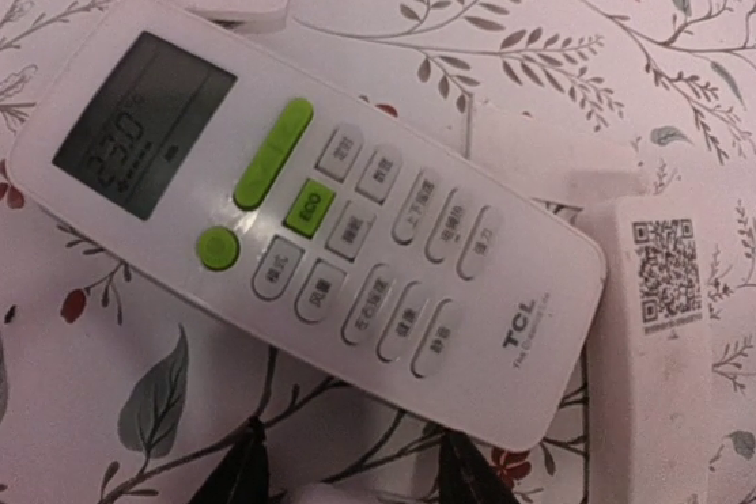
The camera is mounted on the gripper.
Would a move to the left bring the gripper in line with the QR label? Return JSON.
Answer:
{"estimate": false}
What forward advance puts the fingertips level with the QR label in mm? Return JSON.
Answer:
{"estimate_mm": 22}
Relative to the claw's center line in the wrist camera, how far up or down is the QR label in mm? Return JSON. Use signs: + is down.
Answer:
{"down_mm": -30}
